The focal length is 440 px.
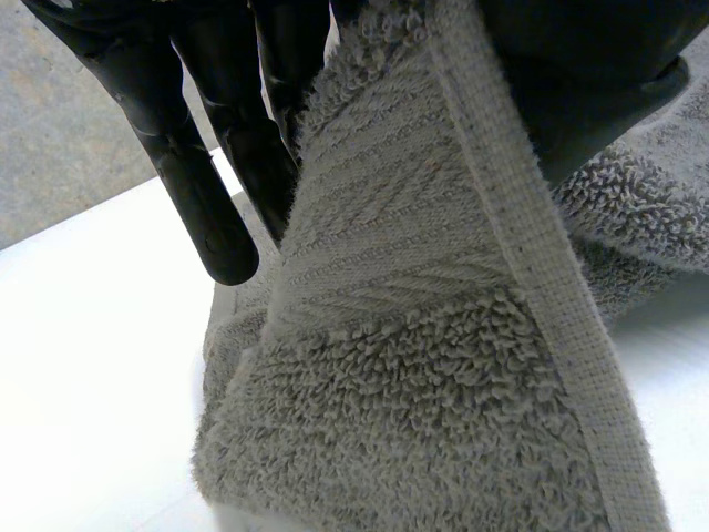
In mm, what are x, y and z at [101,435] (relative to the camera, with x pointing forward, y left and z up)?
(290, 171, -111)

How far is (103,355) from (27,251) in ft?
0.89

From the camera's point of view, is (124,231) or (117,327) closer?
(117,327)

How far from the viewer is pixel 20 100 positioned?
1.668 ft

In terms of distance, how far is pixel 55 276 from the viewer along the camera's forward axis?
45.8 centimetres

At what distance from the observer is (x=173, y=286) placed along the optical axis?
398 mm

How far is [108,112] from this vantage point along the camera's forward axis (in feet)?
1.81

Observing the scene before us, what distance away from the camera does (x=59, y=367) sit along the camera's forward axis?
34.9cm

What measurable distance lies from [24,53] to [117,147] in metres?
0.13

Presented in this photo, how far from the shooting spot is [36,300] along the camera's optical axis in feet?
1.41

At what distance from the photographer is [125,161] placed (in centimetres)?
58.2

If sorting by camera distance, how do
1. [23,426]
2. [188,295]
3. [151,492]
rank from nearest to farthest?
[151,492] → [23,426] → [188,295]

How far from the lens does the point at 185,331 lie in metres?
0.35

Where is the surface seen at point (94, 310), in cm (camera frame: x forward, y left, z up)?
(39.8, 24.1, -3.8)

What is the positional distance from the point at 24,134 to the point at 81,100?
3.04 inches

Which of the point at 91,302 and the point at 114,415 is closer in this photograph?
the point at 114,415

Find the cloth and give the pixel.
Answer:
(422, 388)

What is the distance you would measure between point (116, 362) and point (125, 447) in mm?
83
